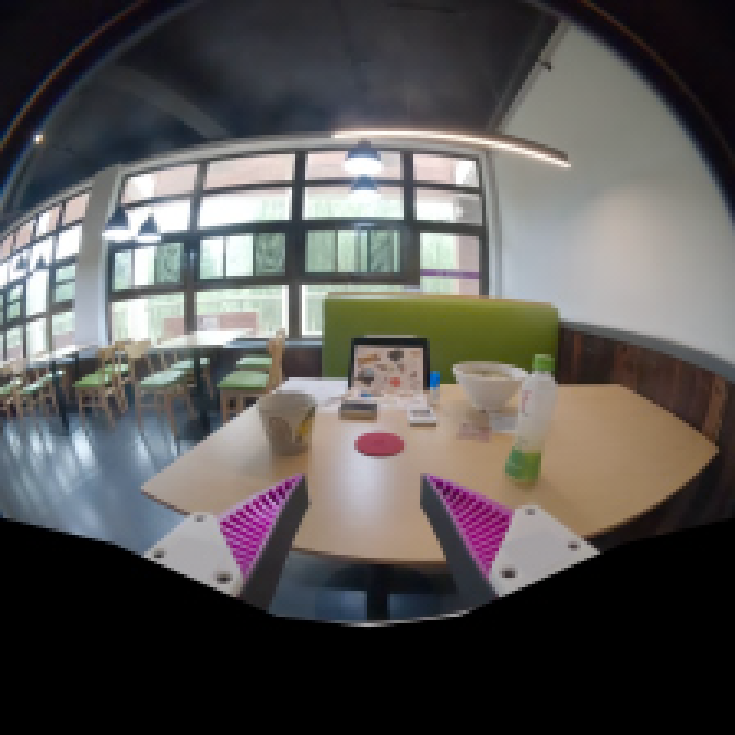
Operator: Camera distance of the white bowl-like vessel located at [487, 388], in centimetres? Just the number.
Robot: 59.7
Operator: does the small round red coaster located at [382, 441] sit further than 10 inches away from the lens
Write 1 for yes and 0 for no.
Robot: 1
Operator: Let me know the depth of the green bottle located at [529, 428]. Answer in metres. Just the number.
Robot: 0.346
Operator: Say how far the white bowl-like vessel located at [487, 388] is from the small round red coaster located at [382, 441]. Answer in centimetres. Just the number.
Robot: 26.5
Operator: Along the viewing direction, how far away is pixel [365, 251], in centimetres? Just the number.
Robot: 309.7
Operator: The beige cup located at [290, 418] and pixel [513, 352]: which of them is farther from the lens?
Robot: pixel [513, 352]
